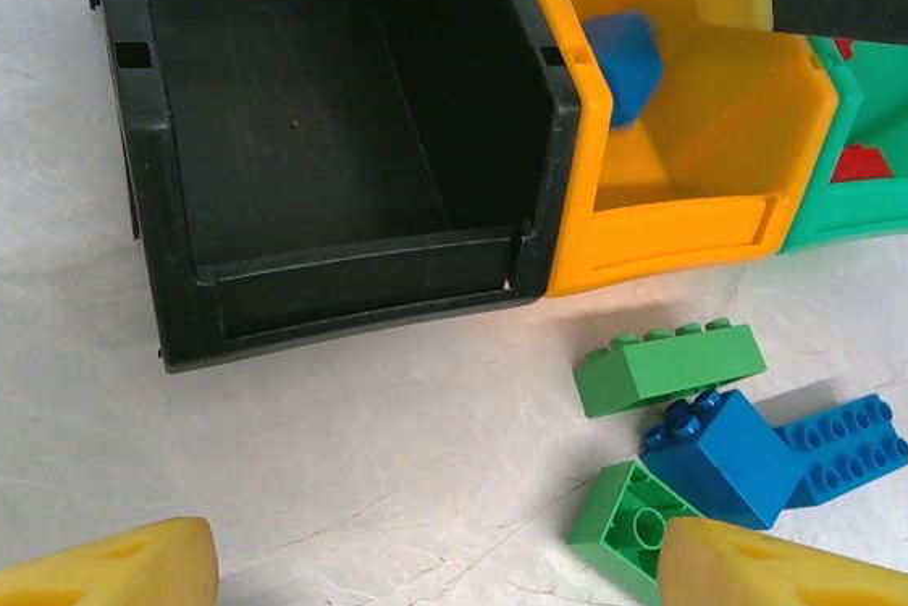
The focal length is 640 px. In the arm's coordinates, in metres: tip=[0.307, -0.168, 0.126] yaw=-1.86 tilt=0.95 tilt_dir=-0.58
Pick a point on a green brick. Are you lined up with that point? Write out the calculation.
Green brick: pixel (616, 534)
Where the gripper would land if lowered straight down: (297, 583)
Offset right in the picture ≈ 0.101 m
Offset up in the picture ≈ 0.017 m
Picture right, in the arm's axes = (cos(yaw), sin(yaw)) = (cos(-1.86), sin(-1.86)) = (-0.285, -0.958)
Picture up, in the arm's axes = (-sin(yaw), cos(yaw)) = (0.958, -0.285)
Move = offset right × picture right + offset up × picture up = 0.101 × (-0.285, -0.958) + 0.017 × (0.958, -0.285) = (-0.012, -0.102) m
Goal = tip + move = (0.307, -0.168) + (-0.012, -0.102) = (0.295, -0.270) m
Distance to move = √((-0.012)² + (-0.102)²) = 0.103 m
Lined up (within 0.02 m)? 0.103 ≥ 0.02, so no
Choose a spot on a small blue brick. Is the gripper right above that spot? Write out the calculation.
Small blue brick: pixel (847, 445)
Where the gripper would land if lowered straight down: (297, 583)
Offset right in the picture ≈ 0.216 m
Offset up in the picture ≈ 0.054 m
Picture right, in the arm's axes = (cos(yaw), sin(yaw)) = (cos(-1.86), sin(-1.86)) = (-0.285, -0.958)
Picture up, in the arm's axes = (-sin(yaw), cos(yaw)) = (0.958, -0.285)
Move = offset right × picture right + offset up × picture up = 0.216 × (-0.285, -0.958) + 0.054 × (0.958, -0.285) = (-0.010, -0.222) m
Goal = tip + move = (0.307, -0.168) + (-0.010, -0.222) = (0.297, -0.390) m
Distance to move = √((-0.010)² + (-0.222)²) = 0.222 m
Lined up (within 0.02 m)? 0.222 ≥ 0.02, so no
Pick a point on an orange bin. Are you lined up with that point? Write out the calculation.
Orange bin: pixel (695, 186)
Where the gripper would land if lowered straight down: (297, 583)
Offset right in the picture ≈ 0.161 m
Offset up in the picture ≈ 0.168 m
Picture right, in the arm's axes = (cos(yaw), sin(yaw)) = (cos(-1.86), sin(-1.86)) = (-0.285, -0.958)
Picture up, in the arm's axes = (-sin(yaw), cos(yaw)) = (0.958, -0.285)
Move = offset right × picture right + offset up × picture up = 0.161 × (-0.285, -0.958) + 0.168 × (0.958, -0.285) = (0.115, -0.202) m
Goal = tip + move = (0.307, -0.168) + (0.115, -0.202) = (0.422, -0.370) m
Distance to move = √(0.115² + (-0.202)²) = 0.232 m
Lined up (within 0.02 m)? 0.232 ≥ 0.02, so no
